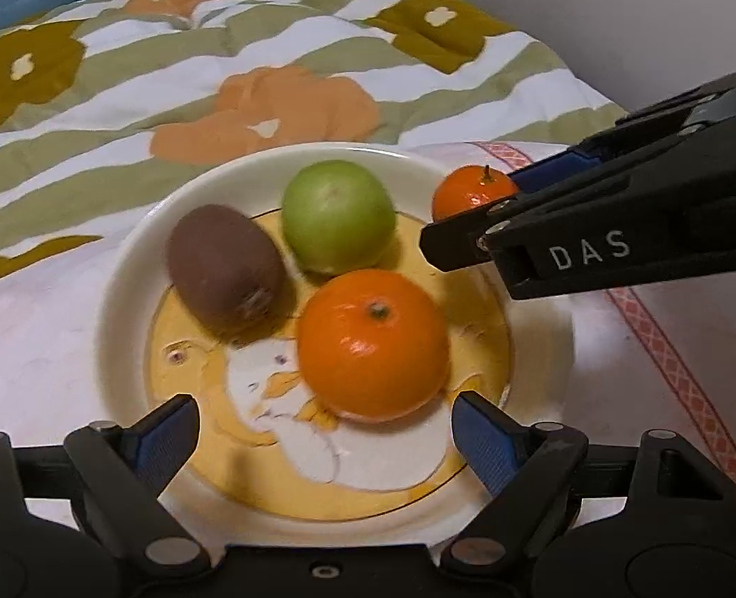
Prompt: Estimate how far from the lens the surface at (430, 272) is.
(A) 0.119 meters (B) 0.243 meters (C) 0.058 meters
Response: (B) 0.243 meters

Prompt: Say which is nearer to the lens: the surface at (143, 280) or the surface at (712, 161).
(A) the surface at (143, 280) (B) the surface at (712, 161)
Response: (B) the surface at (712, 161)

Prompt: In terms of depth, which comes first from the camera: the surface at (648, 10) or the surface at (463, 310)?
(A) the surface at (463, 310) (B) the surface at (648, 10)
Response: (A) the surface at (463, 310)

Prompt: How far is the surface at (191, 291) from me, looking through this camera?
(A) 0.125 meters (B) 0.335 meters (C) 0.205 meters
Response: (C) 0.205 meters

Prompt: Could you estimate how far the surface at (438, 216) is from the camera?
(A) 0.344 meters (B) 0.194 meters
Response: (B) 0.194 meters

Prompt: In three-dimensional space, how far apart are the surface at (430, 272) and the surface at (143, 280)?
(A) 0.133 meters (B) 0.020 meters (C) 0.071 meters (D) 0.038 meters
Response: (A) 0.133 meters

Prompt: How far is the surface at (463, 310) away from the surface at (648, 10)?
(A) 0.777 meters (B) 1.411 meters
Response: (A) 0.777 meters

